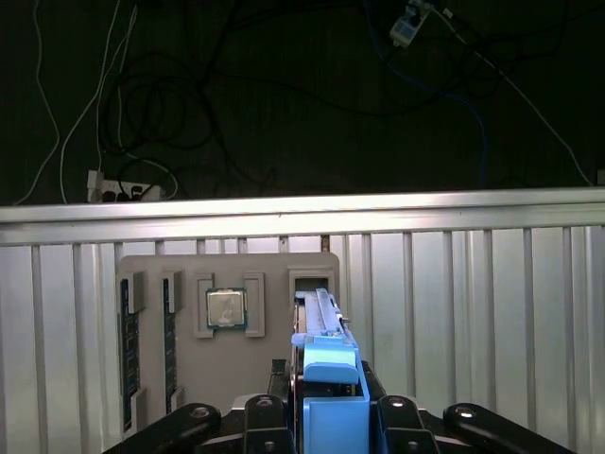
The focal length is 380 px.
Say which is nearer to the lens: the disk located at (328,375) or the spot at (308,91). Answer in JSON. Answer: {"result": "disk located at (328,375)"}
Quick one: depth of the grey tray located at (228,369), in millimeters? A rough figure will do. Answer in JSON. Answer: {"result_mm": 355}
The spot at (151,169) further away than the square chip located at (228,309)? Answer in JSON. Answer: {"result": true}
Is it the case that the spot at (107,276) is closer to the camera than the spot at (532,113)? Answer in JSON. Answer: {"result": true}
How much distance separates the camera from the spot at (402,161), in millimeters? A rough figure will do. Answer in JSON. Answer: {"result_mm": 1198}
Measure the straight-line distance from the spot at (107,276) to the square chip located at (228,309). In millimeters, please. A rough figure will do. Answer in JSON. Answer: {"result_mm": 125}
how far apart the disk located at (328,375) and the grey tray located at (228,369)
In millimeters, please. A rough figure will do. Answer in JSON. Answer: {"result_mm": 256}
